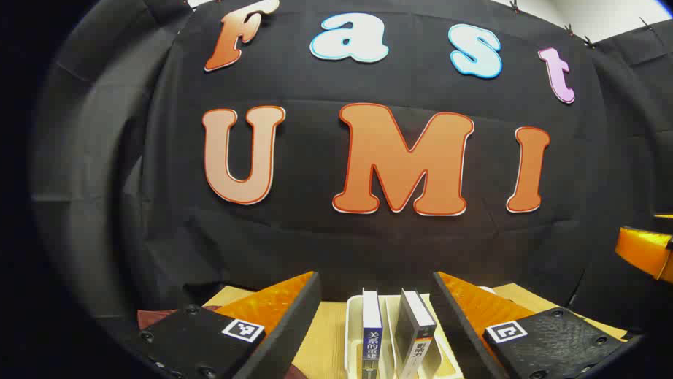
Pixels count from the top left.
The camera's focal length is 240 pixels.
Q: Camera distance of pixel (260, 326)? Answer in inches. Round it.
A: 3in
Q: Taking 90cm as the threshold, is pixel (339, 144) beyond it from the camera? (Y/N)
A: N
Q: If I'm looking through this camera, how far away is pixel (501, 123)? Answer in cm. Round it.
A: 54cm
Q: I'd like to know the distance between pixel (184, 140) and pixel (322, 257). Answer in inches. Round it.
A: 25in
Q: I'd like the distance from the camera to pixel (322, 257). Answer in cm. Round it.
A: 67cm
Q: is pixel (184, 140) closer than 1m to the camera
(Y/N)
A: Y
